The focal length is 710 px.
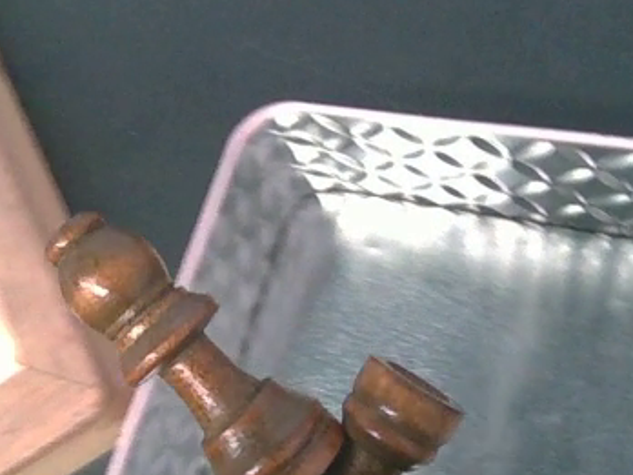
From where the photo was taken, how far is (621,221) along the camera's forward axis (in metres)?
0.170

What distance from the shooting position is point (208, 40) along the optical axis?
23.7 cm

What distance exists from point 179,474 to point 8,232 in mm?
86

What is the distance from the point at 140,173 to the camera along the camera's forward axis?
224mm

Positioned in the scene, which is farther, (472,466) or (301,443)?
(472,466)

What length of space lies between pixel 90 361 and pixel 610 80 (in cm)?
15.6

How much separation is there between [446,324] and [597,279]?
0.038 meters

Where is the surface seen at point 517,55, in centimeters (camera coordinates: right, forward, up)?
(5.6, 20.6, 5.1)

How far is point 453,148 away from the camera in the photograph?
0.159m

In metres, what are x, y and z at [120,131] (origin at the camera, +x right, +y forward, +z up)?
(-0.064, 0.232, 0.034)

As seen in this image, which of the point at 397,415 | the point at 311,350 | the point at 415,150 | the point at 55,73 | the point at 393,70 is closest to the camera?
the point at 397,415

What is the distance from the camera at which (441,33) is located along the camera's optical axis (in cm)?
21.5

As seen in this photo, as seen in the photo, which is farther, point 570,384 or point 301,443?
point 570,384

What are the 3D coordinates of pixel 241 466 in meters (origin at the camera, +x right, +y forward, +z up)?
(-0.009, 0.082, -0.027)

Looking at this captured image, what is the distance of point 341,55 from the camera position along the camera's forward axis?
0.221m

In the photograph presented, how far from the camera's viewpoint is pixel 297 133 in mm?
167

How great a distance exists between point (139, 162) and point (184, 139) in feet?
0.054

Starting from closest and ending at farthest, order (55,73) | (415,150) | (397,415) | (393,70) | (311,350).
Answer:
(397,415)
(415,150)
(311,350)
(393,70)
(55,73)

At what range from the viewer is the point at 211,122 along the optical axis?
22.4 cm

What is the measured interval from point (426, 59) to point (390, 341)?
0.280 feet

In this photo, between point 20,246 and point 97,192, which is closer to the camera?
point 20,246

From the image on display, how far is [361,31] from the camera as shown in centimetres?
22.3

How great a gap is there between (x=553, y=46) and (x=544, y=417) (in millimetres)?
103
